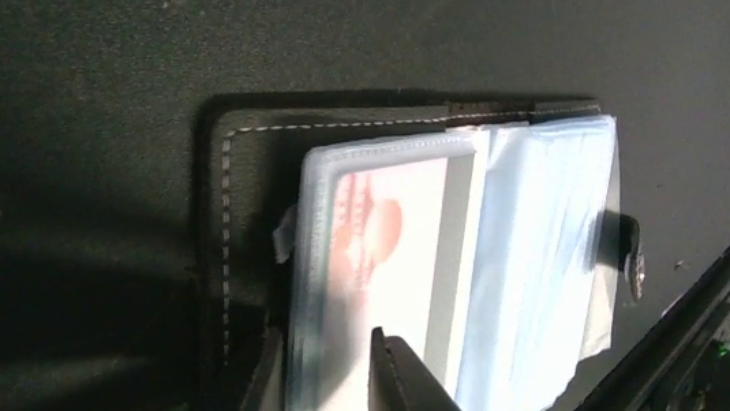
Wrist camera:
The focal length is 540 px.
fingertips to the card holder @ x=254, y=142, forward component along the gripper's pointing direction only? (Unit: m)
0.012m
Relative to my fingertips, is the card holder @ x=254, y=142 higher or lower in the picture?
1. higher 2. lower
1
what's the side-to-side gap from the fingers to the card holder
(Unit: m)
0.012m to the left
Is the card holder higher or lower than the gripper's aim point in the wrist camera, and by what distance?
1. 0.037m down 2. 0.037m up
2
